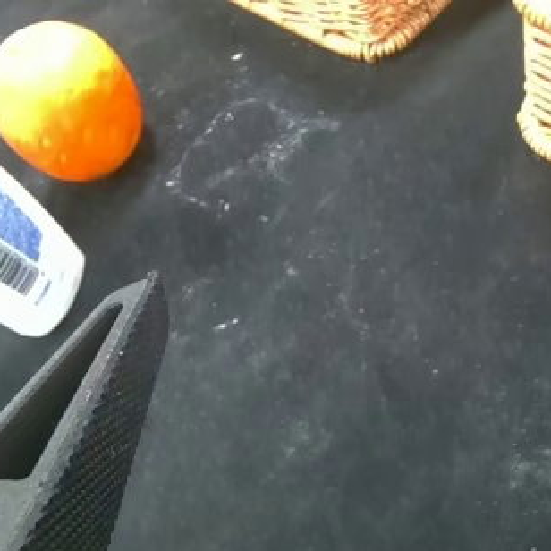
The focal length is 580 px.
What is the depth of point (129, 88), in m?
0.304
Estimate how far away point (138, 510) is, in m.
0.226
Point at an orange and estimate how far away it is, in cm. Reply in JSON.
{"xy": [58, 83], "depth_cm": 27.6}
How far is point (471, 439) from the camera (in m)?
0.199
